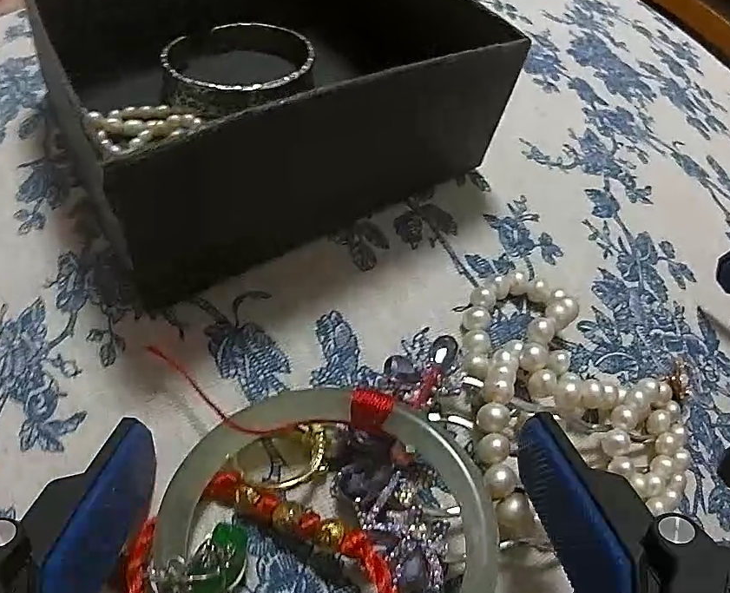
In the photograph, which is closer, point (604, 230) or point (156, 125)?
point (156, 125)

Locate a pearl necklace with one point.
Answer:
(565, 385)

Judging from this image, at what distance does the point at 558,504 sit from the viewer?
0.09 meters

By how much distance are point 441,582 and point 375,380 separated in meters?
0.06

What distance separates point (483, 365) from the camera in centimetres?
13.7

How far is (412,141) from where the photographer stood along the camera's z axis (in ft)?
0.48

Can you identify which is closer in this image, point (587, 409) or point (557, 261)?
point (587, 409)

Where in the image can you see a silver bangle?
(244, 72)

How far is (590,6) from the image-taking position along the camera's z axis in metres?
0.32

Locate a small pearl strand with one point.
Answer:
[140, 124]

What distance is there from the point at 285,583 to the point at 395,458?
0.125 feet

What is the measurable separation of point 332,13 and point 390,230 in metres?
0.11

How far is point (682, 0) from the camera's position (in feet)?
3.11

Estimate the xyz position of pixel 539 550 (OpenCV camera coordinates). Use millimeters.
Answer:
(44, 64, 119)

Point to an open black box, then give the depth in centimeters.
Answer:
[305,176], 12.9 centimeters

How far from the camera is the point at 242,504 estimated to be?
4.30 inches

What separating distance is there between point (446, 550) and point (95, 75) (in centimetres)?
20.3

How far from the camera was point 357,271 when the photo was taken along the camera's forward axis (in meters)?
0.16

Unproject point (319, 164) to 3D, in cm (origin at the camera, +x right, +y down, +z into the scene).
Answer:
(-1.1, -3.3, 12.9)

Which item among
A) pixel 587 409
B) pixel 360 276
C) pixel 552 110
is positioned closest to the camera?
pixel 587 409

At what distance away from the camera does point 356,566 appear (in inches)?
4.38
